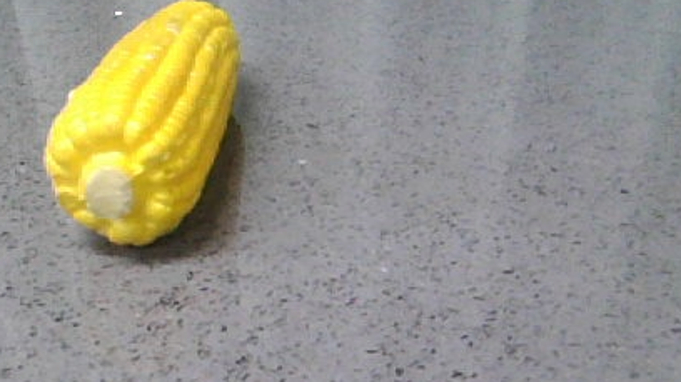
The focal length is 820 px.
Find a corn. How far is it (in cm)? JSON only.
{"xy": [136, 139], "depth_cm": 23.8}
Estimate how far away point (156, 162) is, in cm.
24.1
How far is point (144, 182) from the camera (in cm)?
24.4
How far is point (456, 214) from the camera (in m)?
0.286
